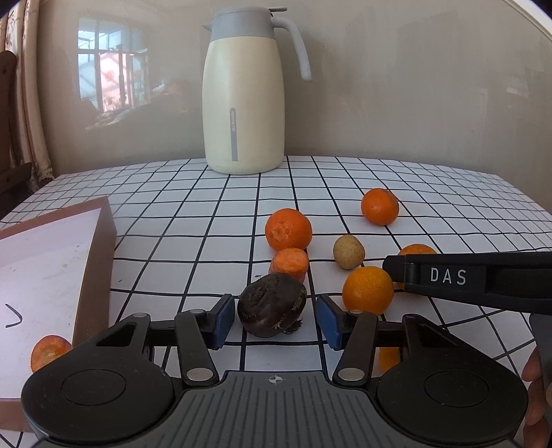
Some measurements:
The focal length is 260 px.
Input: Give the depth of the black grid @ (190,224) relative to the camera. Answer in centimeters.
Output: 26.2 cm.
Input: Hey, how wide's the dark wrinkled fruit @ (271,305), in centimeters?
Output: 3.9 cm.
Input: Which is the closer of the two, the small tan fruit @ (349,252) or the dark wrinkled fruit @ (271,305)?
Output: The dark wrinkled fruit.
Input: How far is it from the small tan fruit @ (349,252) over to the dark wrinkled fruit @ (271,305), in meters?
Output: 0.086 m.
